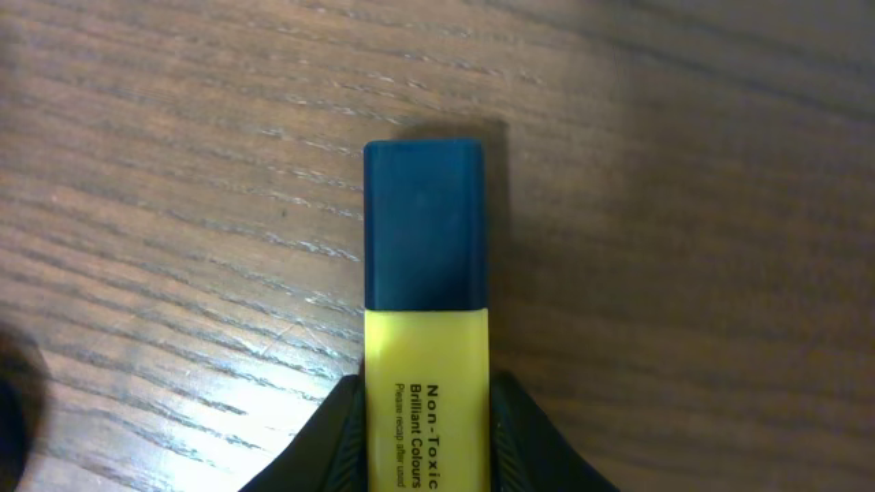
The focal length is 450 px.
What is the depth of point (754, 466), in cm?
9.6
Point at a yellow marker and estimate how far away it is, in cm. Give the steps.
Location: (427, 325)
Opposite edges: (365, 315), (487, 315)
Apparent size = 487 - 365 = 122 px
Physical size ≈ 2.3 cm
Distance = focal length × physical size / apparent size = 450 × 2.3 / 122 = 8.5 cm
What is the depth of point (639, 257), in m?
0.099
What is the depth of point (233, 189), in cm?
10.5
